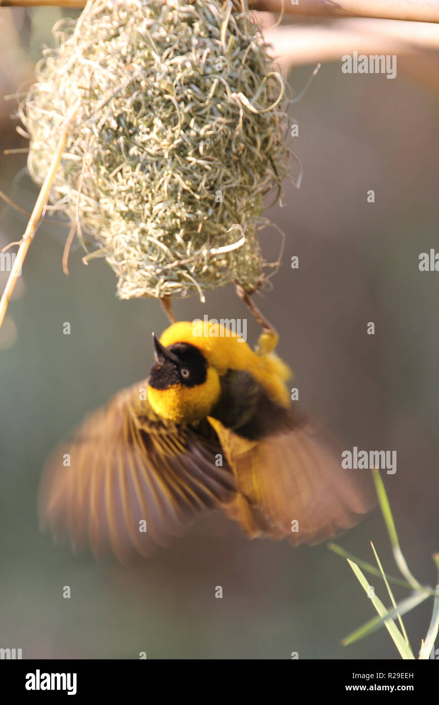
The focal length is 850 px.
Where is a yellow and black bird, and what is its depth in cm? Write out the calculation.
Pixel: (198, 454)
Opposite edges: (46, 471), (322, 443)
Size in pixels = √((322 − 46)² + (471 − 443)²) = 277 px
Actual size ≈ 12.1 cm
Distance = focal length × actual size / size in pixels = 850 × 12.1 / 277 = 37.1 cm
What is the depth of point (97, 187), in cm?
30.7
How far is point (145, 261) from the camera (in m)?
0.308
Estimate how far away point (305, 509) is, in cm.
37.1
